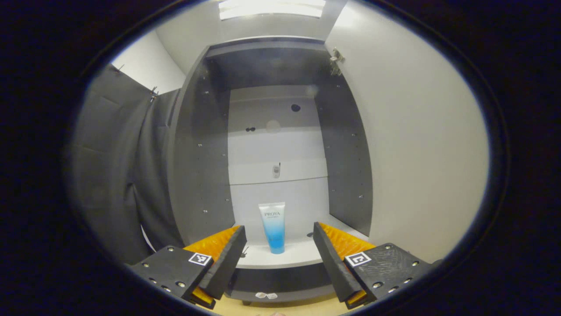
In this image, the depth of the white-and-blue tube at (273, 228) is roughly 10.5 inches.
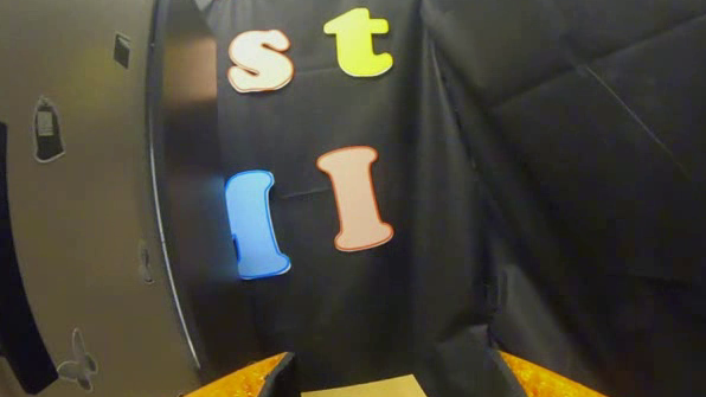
In this image, the depth of the open door at (81, 203) is roughly 10.6 inches.
